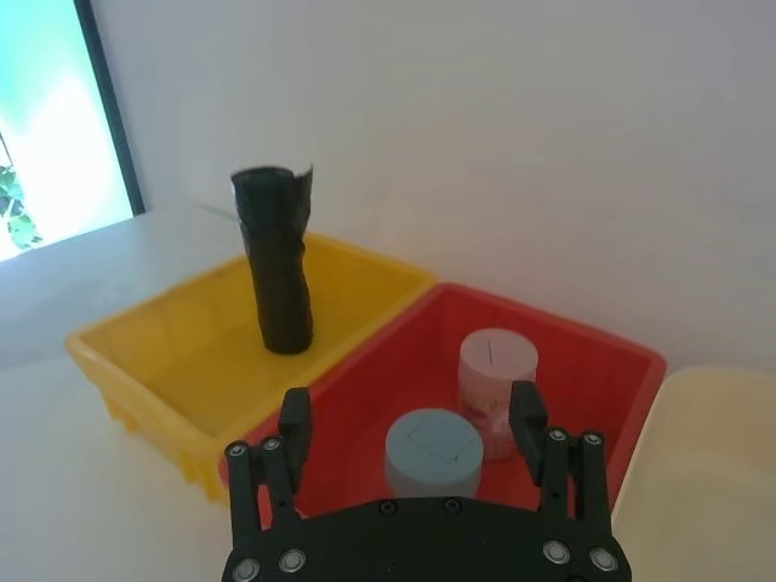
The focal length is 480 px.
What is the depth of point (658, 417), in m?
0.296
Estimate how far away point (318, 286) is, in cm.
49.5
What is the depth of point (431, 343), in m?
0.408
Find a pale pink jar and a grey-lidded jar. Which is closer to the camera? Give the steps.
Pale pink jar: pixel (497, 370), depth ≈ 30.1 cm
Grey-lidded jar: pixel (435, 448), depth ≈ 24.8 cm
Depths: 24.8 < 30.1
Closer to the camera: grey-lidded jar
